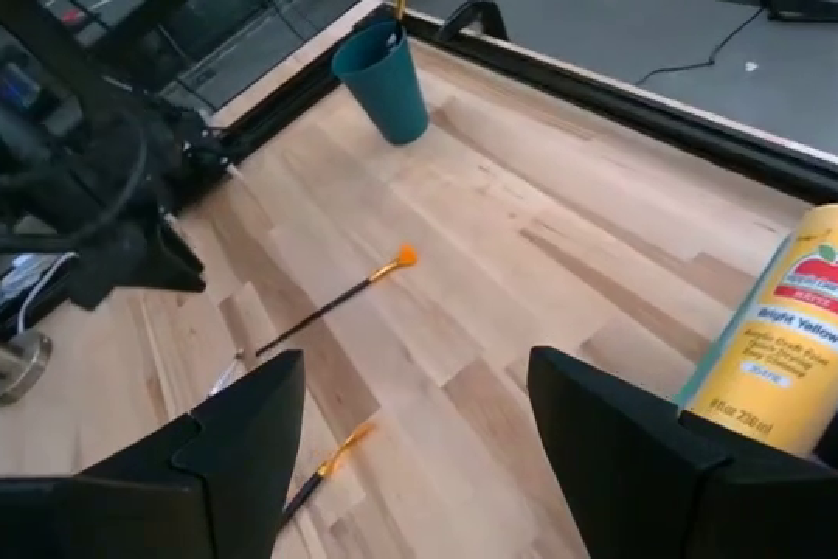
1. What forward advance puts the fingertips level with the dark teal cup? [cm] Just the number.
42.8
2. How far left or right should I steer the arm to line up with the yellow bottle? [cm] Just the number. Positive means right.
17.0
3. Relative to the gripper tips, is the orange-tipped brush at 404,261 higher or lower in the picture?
higher
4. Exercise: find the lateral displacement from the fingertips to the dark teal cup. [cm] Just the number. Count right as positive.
-0.2
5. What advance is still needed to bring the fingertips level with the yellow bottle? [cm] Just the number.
9.6
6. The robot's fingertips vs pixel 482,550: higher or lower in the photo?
higher
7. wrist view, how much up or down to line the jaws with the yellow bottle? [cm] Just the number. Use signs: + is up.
-5.9
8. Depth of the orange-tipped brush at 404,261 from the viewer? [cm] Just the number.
46.6
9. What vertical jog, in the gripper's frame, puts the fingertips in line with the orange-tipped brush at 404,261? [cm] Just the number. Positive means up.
-9.3
